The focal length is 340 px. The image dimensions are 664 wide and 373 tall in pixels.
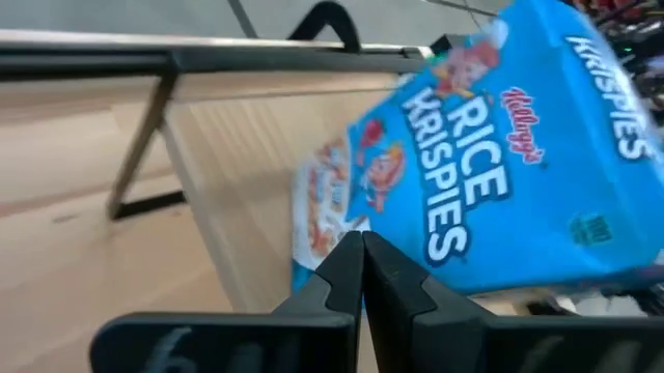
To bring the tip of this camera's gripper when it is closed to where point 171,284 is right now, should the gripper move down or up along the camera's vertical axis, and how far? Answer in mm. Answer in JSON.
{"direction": "down", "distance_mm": 54}

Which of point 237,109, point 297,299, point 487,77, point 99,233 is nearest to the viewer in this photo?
point 297,299

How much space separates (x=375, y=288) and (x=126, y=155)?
0.264 metres

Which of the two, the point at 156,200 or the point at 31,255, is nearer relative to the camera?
the point at 31,255

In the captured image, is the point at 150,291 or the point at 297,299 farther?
the point at 150,291

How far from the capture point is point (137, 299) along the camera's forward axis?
23.9 cm

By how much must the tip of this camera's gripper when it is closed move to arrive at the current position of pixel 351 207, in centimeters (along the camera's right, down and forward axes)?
(-0.4, -1.2, 2.1)

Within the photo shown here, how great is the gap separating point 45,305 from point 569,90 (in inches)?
11.30

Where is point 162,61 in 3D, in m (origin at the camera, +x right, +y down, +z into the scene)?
(-0.162, -0.120, 0.314)

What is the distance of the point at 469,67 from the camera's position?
0.104m

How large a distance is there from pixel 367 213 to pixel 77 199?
9.01 inches

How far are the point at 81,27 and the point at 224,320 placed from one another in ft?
5.172

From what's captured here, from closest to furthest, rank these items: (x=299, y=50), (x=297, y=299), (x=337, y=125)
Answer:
(x=297, y=299), (x=337, y=125), (x=299, y=50)

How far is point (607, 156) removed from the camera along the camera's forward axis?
0.076m

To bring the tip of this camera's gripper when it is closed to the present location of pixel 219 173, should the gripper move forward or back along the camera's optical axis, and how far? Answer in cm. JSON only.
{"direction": "forward", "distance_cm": 3.7}

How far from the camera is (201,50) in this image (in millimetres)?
342

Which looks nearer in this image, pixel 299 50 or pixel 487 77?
pixel 487 77

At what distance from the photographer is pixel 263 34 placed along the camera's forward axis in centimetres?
177.5

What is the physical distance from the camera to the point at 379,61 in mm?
556

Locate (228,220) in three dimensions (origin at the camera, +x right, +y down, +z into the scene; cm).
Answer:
(-4.4, 1.3, 14.1)

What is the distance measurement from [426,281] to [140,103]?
1.014ft

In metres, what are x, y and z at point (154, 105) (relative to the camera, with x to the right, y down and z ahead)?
(-0.076, -0.036, 0.141)

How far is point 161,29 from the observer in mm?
1395

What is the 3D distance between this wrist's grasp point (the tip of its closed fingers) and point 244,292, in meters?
0.056

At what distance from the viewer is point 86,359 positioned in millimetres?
211

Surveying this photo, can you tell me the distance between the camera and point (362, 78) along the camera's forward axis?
1.748 ft

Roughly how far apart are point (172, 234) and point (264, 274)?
165mm
